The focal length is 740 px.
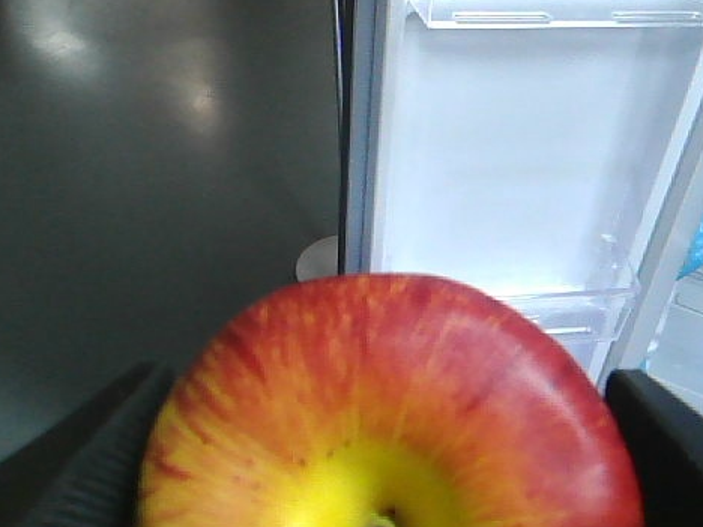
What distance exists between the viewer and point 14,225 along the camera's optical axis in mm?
2053

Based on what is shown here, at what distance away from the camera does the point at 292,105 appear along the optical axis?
8.518 ft

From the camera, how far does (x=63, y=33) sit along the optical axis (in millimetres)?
2958

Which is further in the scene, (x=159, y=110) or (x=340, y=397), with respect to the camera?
(x=159, y=110)

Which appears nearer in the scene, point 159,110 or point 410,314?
point 410,314

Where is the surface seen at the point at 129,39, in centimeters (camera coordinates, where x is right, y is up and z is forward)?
(-86.8, 88.2, 295.0)

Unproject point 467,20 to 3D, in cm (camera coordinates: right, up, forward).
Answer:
(9.2, 19.3, 57.7)

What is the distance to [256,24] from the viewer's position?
10.188 feet

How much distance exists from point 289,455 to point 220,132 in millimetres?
2432

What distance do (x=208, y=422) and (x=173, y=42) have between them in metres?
3.060

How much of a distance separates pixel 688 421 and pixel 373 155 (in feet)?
2.045

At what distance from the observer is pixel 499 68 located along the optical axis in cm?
68.0

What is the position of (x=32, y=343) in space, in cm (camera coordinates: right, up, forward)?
(-72.0, -17.9, 174.3)

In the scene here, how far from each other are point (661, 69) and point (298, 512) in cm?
71.2

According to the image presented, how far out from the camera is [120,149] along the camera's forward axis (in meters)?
2.350

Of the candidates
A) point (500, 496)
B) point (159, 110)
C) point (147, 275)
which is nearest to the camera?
point (500, 496)

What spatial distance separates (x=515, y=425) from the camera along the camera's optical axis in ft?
0.299

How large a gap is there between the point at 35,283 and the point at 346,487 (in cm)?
195.8

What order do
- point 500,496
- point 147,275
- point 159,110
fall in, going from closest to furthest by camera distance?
point 500,496, point 147,275, point 159,110

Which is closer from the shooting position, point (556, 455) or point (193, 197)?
point (556, 455)

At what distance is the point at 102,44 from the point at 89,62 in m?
0.162

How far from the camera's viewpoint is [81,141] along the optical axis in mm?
2379

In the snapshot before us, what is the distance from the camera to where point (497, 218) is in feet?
2.627
